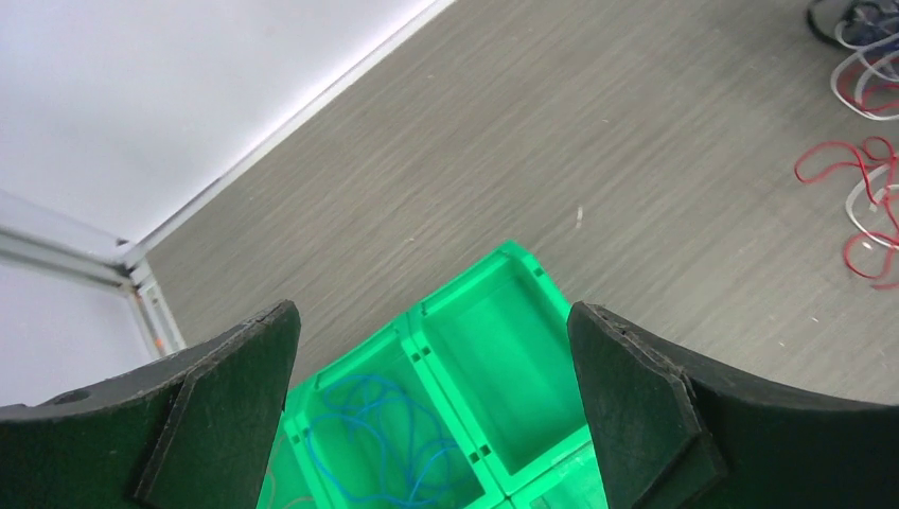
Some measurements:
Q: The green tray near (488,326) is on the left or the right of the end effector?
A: Right, that's it.
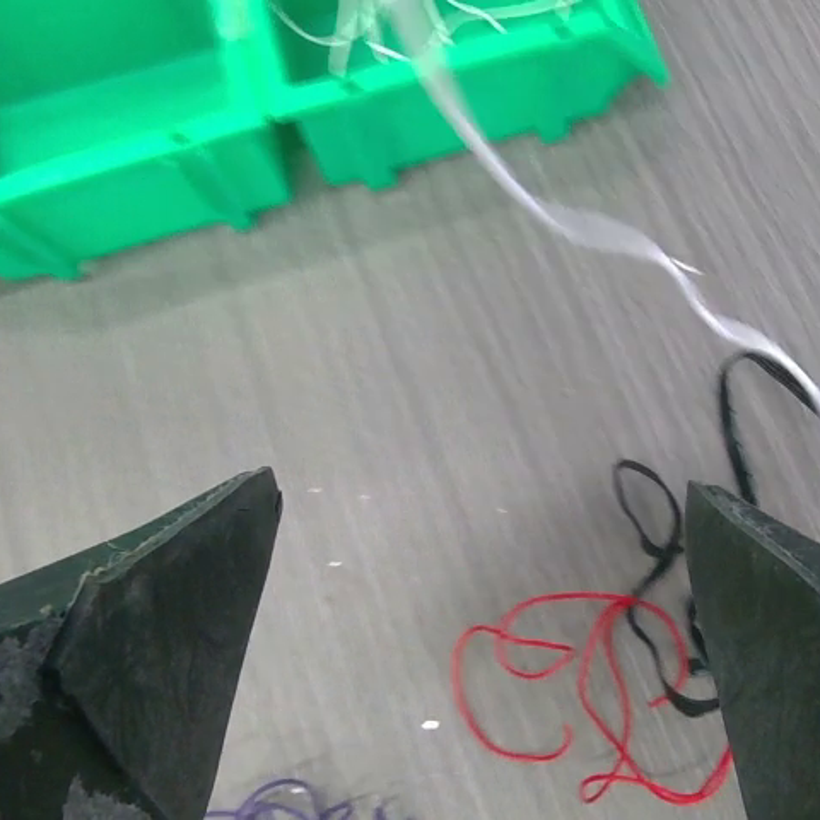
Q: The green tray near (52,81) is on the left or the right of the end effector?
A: Left, that's it.
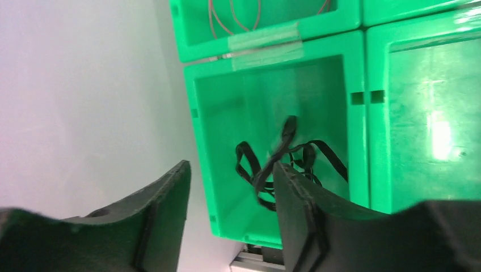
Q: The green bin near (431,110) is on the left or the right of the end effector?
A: Right, that's it.
